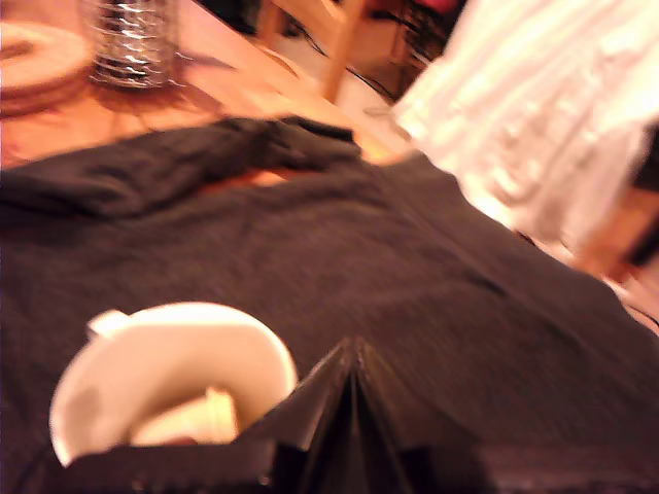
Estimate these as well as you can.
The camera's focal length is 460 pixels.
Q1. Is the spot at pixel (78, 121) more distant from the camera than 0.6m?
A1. nope

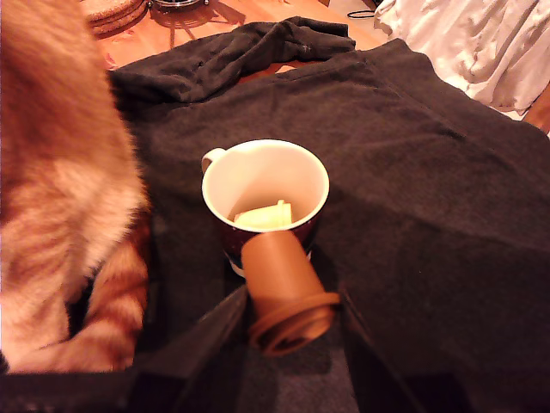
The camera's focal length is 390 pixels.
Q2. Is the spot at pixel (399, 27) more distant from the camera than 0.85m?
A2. nope

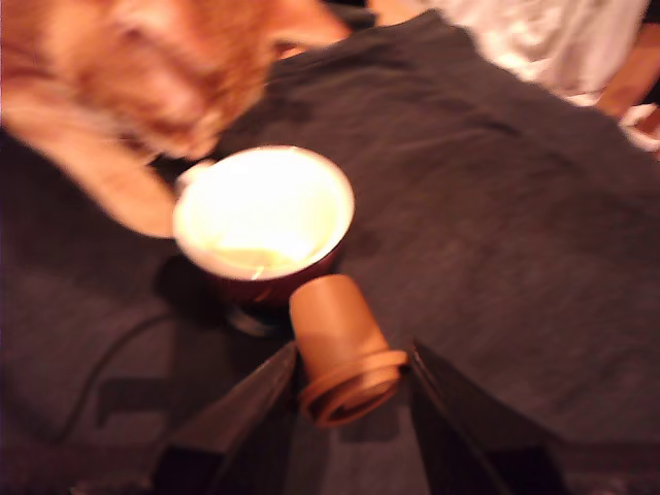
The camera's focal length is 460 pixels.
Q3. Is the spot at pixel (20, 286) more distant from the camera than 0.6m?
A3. nope

